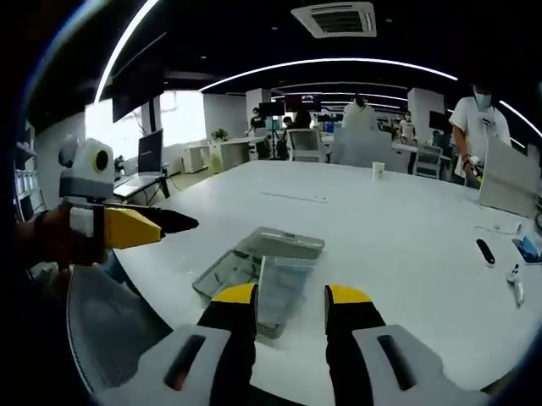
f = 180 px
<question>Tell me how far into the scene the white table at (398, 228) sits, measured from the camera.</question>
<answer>That's 43.7 centimeters.</answer>
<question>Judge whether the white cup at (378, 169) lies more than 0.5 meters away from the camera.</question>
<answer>yes</answer>
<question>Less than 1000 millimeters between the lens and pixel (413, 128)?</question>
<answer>no</answer>
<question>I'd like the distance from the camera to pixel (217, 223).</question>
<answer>Estimated at 52.6 centimeters.</answer>
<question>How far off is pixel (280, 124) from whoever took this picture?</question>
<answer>Maybe 434.9 centimeters.</answer>
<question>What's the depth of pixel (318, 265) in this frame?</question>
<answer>About 35.3 centimeters.</answer>
